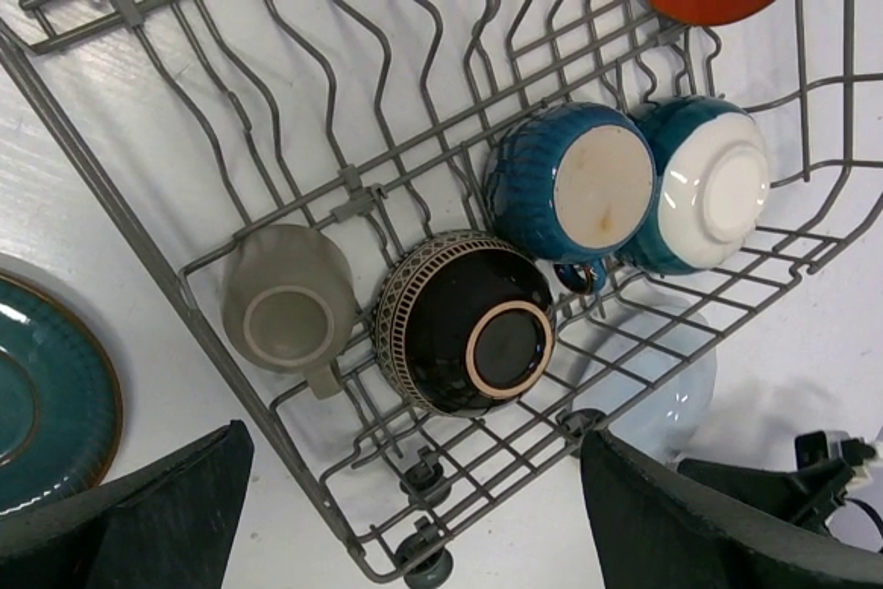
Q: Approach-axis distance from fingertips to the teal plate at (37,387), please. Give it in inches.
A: Approx. 3.3 inches.
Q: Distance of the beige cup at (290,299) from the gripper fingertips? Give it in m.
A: Approx. 0.136 meters.
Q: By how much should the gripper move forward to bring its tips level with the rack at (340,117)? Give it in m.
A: Approx. 0.211 meters.
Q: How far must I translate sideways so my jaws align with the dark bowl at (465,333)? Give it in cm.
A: Right 1.8 centimeters.
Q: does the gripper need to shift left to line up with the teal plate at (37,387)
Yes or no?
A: Yes.
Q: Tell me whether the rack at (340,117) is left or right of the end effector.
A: Left.
